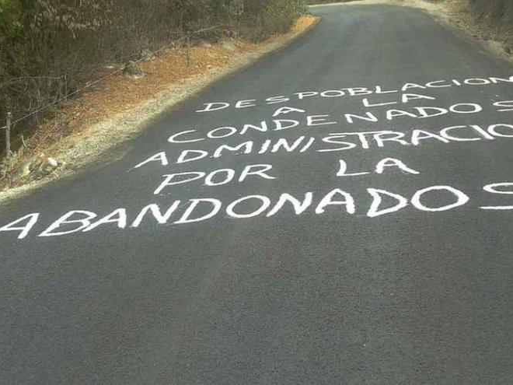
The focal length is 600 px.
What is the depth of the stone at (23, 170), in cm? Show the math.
Edges: (31, 161), (13, 181)
Real size ≈ 40.7 cm
Size in the image = √((31 - 13)² + (181 - 161)²) = 27 px
Distance = focal length × real size / size in the image = 600 × 40.7 / 27 = 904.4 cm
